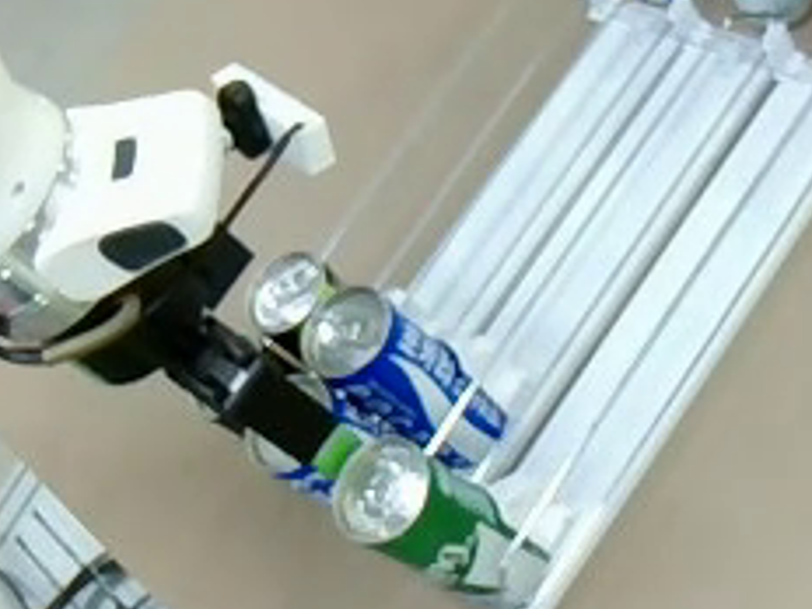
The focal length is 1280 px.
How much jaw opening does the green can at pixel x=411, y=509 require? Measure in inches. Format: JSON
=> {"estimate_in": 2.0}
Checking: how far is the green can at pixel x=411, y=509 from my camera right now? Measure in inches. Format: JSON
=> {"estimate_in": 22.4}
